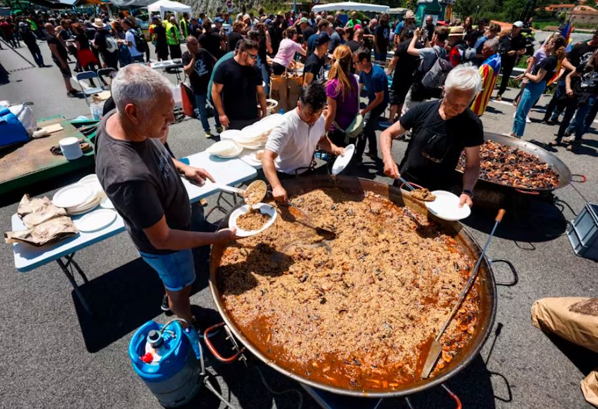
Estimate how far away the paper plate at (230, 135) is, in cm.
423.4
